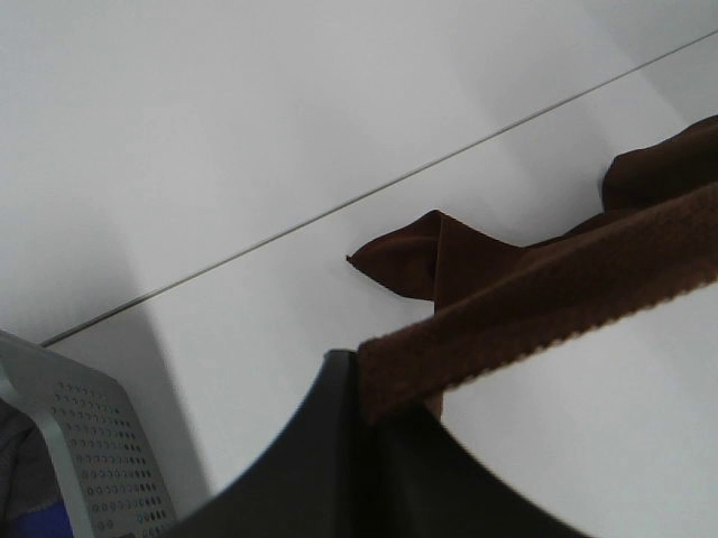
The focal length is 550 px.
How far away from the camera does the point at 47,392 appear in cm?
33.3

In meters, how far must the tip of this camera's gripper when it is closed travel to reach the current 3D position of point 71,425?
0.287

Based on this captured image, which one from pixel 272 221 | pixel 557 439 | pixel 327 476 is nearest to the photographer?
pixel 327 476

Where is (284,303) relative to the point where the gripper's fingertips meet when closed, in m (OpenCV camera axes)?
(-0.065, 0.021, 0.373)

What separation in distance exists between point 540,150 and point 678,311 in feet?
0.602

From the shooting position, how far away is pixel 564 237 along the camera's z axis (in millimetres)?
493

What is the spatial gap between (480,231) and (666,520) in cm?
26.1

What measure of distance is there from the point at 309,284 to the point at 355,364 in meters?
0.393

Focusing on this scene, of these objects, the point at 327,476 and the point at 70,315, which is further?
the point at 70,315

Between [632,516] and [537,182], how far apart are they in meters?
0.281

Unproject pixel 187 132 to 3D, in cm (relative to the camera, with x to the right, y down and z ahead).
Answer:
(-17.2, -11.4, 56.5)

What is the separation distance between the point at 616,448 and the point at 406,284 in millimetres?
206

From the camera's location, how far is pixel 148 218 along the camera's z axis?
1.753ft

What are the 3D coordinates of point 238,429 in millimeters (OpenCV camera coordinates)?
(-97, 152, 458)

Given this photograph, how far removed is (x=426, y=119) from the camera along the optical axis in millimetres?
549

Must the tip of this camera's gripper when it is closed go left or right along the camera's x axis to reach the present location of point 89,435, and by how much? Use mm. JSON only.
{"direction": "left", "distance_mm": 169}

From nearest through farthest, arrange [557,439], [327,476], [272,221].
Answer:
[327,476] < [557,439] < [272,221]

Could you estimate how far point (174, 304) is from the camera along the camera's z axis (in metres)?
0.501

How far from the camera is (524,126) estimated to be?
53.9cm

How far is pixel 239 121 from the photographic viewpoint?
56.5 cm

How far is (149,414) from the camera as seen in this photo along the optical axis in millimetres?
467

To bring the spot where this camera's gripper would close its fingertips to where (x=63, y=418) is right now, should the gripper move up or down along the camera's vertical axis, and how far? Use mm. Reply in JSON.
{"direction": "down", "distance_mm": 72}

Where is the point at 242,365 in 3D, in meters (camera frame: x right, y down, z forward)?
(-0.098, 0.104, 0.476)

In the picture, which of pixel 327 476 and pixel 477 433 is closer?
pixel 327 476

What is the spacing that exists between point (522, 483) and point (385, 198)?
264 millimetres

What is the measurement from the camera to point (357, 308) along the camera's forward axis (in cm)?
48.6
